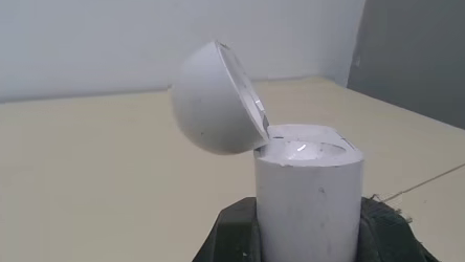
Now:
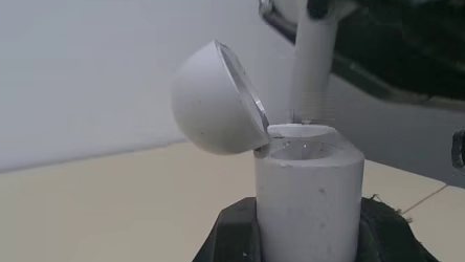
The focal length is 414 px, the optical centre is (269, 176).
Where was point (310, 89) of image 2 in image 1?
moved
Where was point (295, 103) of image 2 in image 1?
moved
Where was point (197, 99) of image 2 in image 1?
moved
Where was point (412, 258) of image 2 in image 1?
on the gripper
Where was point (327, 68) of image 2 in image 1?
moved
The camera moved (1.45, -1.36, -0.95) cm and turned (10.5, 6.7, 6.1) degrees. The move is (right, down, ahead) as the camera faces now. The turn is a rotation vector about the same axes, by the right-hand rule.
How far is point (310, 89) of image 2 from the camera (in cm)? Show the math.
Match in image 1: it moved, so can't triangulate
Depth by eye ≈ 7.1 cm
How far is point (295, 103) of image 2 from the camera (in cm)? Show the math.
Match in image 1: it moved, so can't triangulate
Depth by eye ≈ 7.3 cm
